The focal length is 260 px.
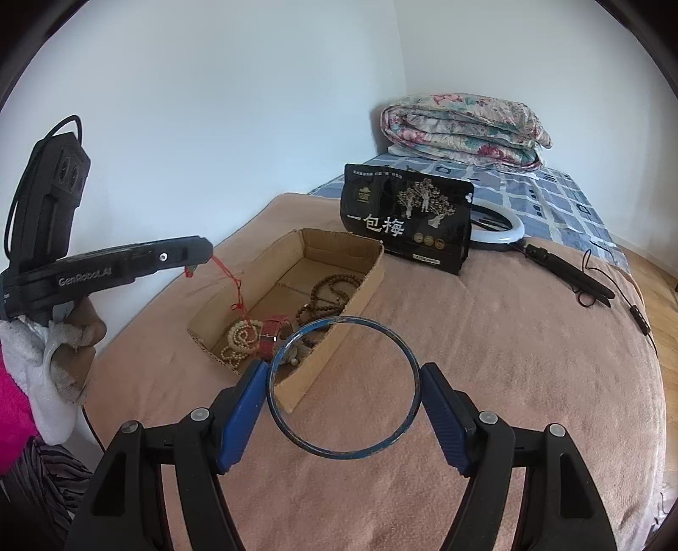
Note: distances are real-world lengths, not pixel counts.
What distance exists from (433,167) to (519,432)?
1031 millimetres

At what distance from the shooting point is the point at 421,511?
0.166 m

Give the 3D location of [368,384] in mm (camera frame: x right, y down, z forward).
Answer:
(30, 100, 278)

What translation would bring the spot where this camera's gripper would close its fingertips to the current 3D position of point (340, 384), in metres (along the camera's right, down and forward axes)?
(-0.002, 0.065, 0.153)

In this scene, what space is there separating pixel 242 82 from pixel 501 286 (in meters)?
0.719

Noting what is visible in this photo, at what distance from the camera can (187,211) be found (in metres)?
0.485

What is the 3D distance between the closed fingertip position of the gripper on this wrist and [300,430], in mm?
163

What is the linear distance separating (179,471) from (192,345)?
0.359m

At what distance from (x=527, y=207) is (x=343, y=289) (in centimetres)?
64.5

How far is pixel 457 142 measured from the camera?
2.879 feet

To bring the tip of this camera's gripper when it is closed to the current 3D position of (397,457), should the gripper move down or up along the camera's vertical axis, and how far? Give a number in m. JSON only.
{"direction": "down", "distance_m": 0.121}

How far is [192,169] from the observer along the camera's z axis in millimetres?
456

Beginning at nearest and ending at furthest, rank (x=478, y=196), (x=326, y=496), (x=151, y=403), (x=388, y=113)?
(x=326, y=496) < (x=151, y=403) < (x=478, y=196) < (x=388, y=113)

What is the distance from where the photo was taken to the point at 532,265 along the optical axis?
391 mm

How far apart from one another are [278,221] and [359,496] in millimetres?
582

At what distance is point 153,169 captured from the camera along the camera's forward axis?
0.380 metres

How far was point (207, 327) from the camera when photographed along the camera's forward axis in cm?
31.9

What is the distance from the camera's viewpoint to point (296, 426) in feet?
0.818

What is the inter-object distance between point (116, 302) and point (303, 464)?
19.02 inches

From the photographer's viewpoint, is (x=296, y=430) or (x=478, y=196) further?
(x=478, y=196)

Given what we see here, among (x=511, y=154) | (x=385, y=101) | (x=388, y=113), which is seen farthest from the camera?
(x=385, y=101)

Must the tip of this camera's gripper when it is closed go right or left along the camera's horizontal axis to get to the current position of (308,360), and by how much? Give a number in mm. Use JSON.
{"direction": "left", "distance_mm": 32}

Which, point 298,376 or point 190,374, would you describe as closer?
point 298,376

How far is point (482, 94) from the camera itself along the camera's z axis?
3.159 ft

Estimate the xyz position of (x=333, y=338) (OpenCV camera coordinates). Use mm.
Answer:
(-8, 49, 286)

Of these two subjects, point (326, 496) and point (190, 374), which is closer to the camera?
point (326, 496)

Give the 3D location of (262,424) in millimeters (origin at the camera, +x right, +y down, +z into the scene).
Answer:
(-87, 144, 254)
